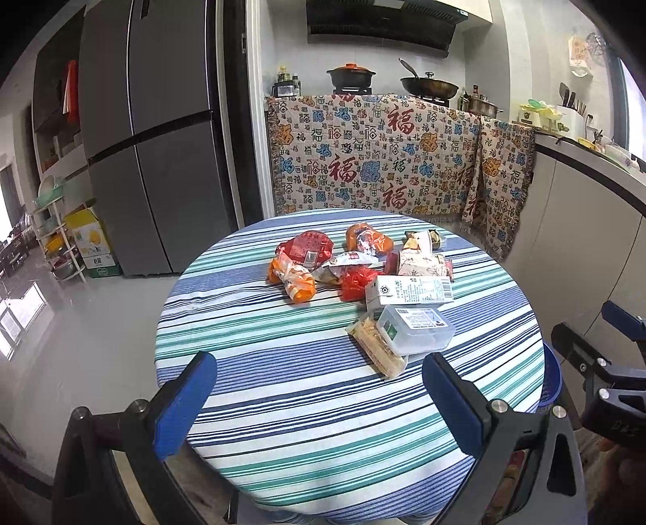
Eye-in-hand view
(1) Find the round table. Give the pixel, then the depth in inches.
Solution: (282, 404), 9.4 inches
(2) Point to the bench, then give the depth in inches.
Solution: I don't see any bench in this image.
